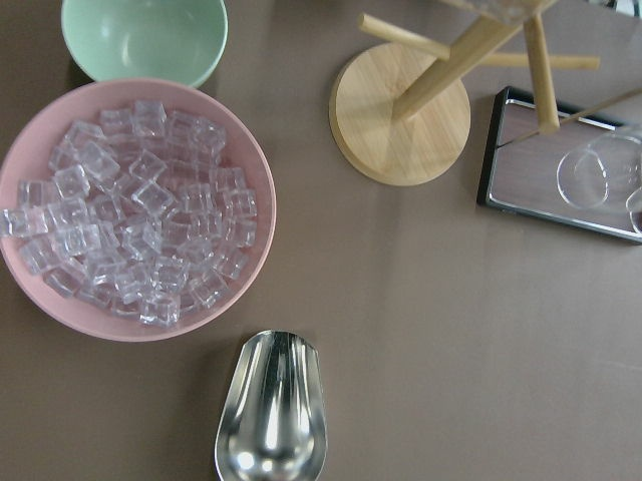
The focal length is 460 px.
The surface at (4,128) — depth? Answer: 419 mm
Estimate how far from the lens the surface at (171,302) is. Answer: 368 mm
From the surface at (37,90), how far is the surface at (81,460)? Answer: 339 mm
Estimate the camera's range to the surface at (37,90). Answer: 426 mm
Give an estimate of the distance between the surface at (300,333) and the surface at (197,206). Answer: 158 mm
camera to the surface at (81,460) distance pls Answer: 414 mm
